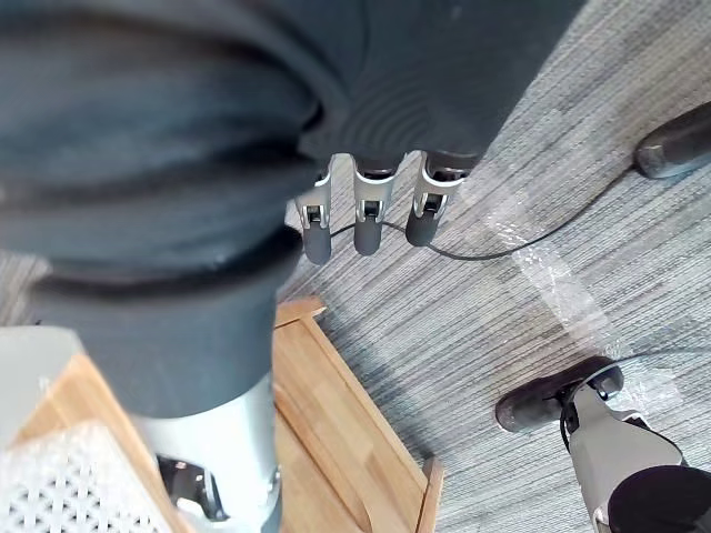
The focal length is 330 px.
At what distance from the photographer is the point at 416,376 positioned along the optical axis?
63.3 cm

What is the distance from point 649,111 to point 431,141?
58.1cm

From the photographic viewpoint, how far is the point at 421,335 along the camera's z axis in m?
0.615

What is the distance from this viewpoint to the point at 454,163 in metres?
0.114

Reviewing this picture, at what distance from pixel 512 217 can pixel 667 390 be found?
0.341m

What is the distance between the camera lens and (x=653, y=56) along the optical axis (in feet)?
1.426

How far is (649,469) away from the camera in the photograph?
29.3cm

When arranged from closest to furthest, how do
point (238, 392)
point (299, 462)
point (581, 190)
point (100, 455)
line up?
1. point (238, 392)
2. point (100, 455)
3. point (299, 462)
4. point (581, 190)

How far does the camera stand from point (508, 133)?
1.679 ft

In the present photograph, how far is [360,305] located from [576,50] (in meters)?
0.506

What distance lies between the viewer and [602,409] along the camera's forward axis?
0.436m

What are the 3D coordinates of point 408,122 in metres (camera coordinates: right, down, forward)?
(0.011, -0.029, 0.062)

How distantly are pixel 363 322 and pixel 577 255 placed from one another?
0.365 meters

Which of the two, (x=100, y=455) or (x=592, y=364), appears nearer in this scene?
(x=100, y=455)

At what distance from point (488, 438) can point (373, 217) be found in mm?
600

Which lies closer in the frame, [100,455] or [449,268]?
[100,455]

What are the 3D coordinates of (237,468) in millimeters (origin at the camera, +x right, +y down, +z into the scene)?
(-23, 40, 72)

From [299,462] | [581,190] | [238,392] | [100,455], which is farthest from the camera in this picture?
[581,190]

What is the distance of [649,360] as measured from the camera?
0.498 metres

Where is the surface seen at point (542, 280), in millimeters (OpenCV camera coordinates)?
(309, -2, 531)

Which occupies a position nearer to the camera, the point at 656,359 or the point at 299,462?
the point at 299,462

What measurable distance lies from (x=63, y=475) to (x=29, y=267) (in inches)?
43.10

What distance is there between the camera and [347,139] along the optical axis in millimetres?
62
